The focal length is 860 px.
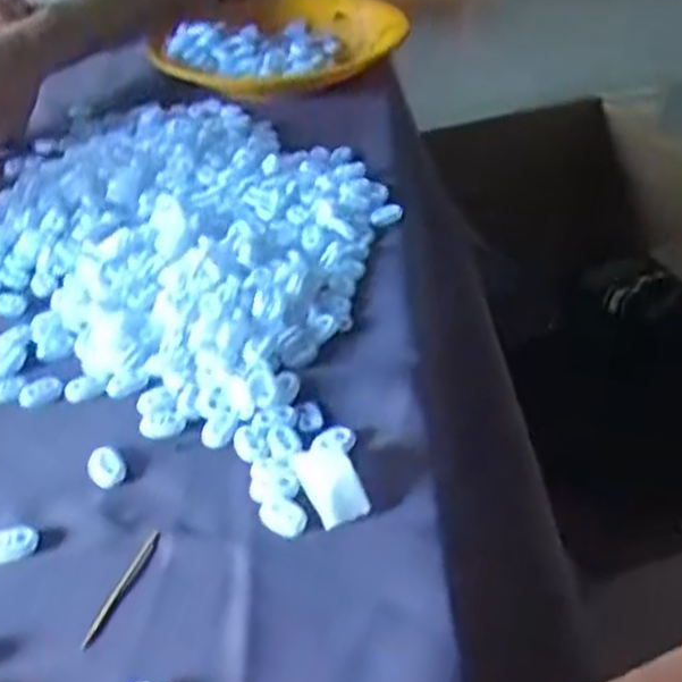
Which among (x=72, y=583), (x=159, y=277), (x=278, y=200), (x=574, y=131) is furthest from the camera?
(x=574, y=131)

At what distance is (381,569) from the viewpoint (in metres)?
0.360

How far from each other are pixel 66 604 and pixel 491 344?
32.6cm

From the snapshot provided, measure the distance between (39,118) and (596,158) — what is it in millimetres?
790

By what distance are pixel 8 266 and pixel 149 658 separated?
315 millimetres

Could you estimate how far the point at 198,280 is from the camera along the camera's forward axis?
50.9 cm

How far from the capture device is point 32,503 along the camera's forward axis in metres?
0.392

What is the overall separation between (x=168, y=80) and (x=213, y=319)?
0.355 metres

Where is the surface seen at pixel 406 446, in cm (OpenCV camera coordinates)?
(3.2, 5.1, 41.5)

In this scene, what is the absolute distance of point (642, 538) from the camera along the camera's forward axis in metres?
0.575

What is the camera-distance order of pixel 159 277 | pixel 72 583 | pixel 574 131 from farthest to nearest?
1. pixel 574 131
2. pixel 159 277
3. pixel 72 583

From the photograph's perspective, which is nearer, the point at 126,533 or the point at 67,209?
the point at 126,533

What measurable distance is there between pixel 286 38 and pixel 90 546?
0.599m

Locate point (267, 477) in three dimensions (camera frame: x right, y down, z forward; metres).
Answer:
(-0.035, 0.064, 0.399)

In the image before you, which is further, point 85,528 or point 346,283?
point 346,283

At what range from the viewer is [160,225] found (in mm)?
561

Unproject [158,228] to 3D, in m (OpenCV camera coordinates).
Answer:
(-0.119, -0.073, 0.557)

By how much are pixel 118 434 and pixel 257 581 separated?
4.75 inches

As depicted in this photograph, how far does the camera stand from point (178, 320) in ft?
1.576

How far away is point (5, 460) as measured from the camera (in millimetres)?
415

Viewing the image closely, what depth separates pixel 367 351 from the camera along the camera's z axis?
0.480m

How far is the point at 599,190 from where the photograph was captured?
1260 millimetres

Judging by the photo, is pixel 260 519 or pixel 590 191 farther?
pixel 590 191
